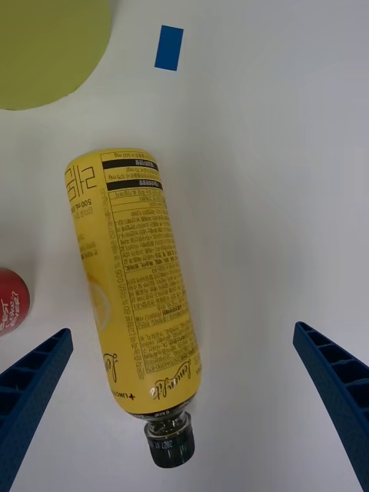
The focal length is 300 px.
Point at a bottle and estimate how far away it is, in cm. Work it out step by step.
Position in the image: (147, 340)
Edges: (105, 150), (175, 466)
Span in pixels = sqrt((175 - 105)^2 + (466 - 150)^2) = 324 px
Actual span: about 20.3 cm
Depth = focal length * actual span / span in pixels = 300 * 20.3 / 324 = 18.8 cm
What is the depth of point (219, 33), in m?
0.256
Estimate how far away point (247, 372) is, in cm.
24.2
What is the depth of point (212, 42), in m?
0.255
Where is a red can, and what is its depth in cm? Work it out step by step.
Position in the image: (14, 297)
Edges: (14, 272), (14, 328)
Span in pixels = 328 - 272 = 56 px
Actual span: about 4.2 cm
Depth = focal length * actual span / span in pixels = 300 * 4.2 / 56 = 22.5 cm
